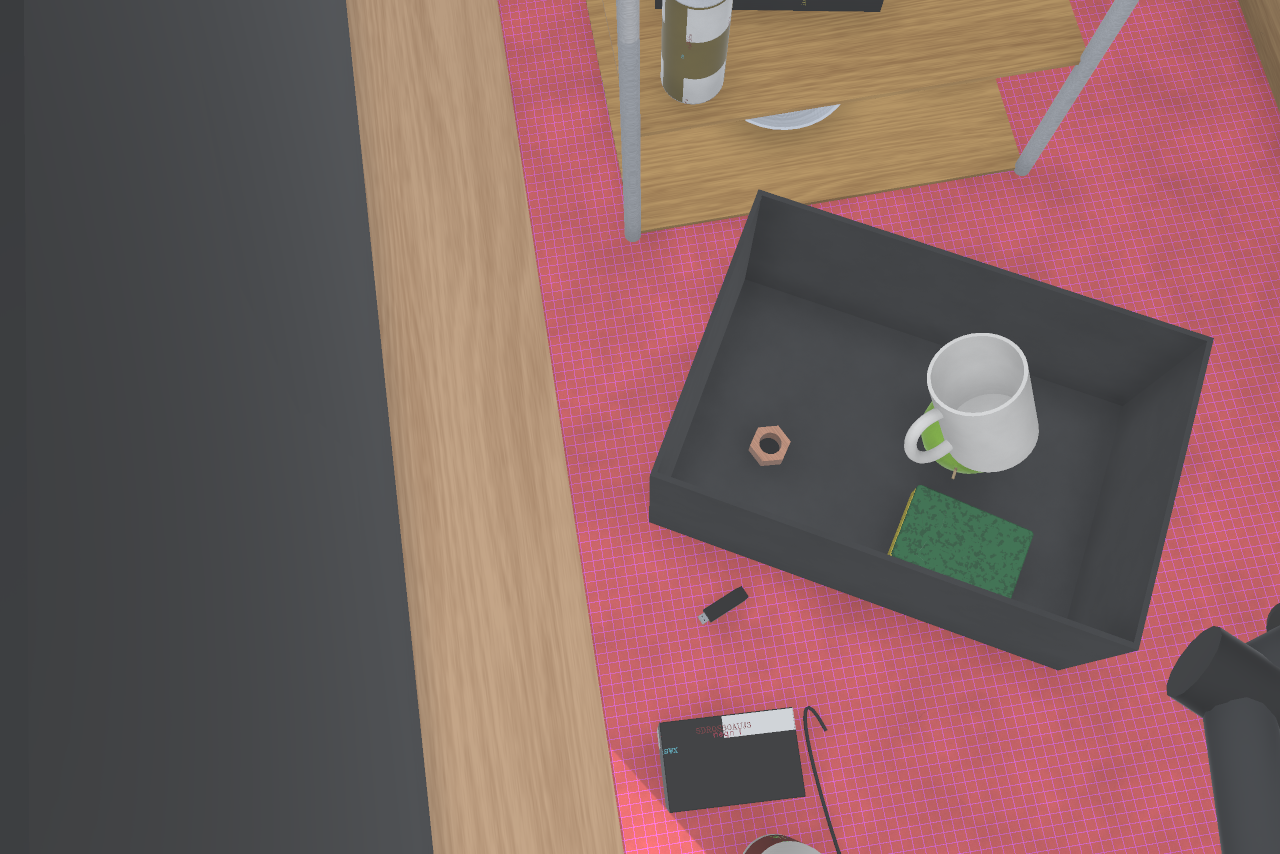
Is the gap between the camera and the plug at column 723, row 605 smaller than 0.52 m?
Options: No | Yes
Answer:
No
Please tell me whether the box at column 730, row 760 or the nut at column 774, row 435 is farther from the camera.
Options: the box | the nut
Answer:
the nut
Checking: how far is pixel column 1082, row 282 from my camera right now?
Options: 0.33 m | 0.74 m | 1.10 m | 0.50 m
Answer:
1.10 m
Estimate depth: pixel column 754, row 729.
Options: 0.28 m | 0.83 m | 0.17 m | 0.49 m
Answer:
0.83 m
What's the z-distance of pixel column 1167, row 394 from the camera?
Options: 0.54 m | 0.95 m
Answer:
0.95 m
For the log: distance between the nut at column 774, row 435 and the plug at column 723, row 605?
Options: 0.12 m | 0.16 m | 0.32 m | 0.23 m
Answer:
0.16 m
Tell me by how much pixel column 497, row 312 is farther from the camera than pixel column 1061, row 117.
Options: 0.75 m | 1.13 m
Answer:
0.75 m
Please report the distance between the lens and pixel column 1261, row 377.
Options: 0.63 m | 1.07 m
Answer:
1.07 m
